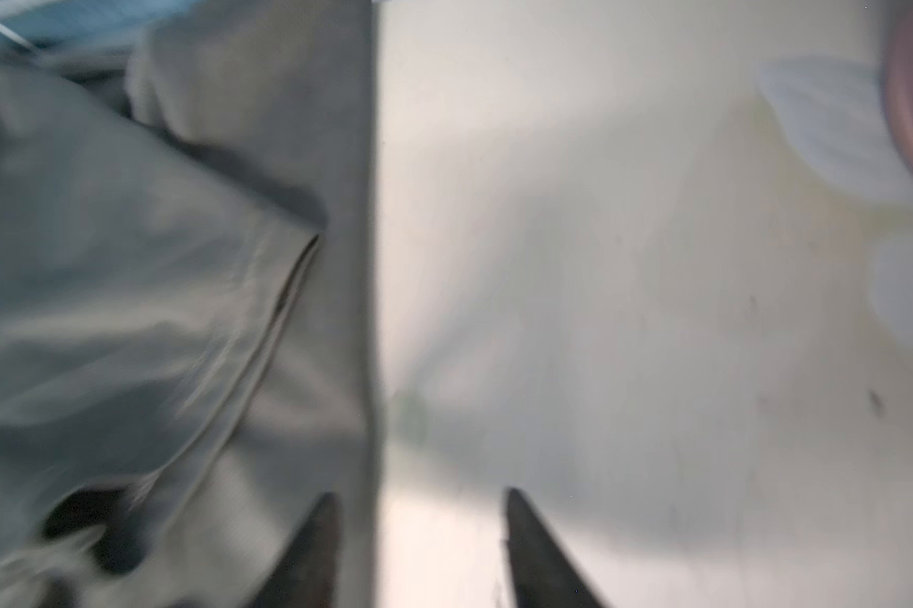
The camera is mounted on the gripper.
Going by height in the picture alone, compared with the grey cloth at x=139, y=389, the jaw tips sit lower.
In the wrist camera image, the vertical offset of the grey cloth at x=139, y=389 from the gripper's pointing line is 0.4 centimetres up.
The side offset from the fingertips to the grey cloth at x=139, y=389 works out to 9.8 centimetres to the left.
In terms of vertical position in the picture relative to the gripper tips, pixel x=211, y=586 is further down.
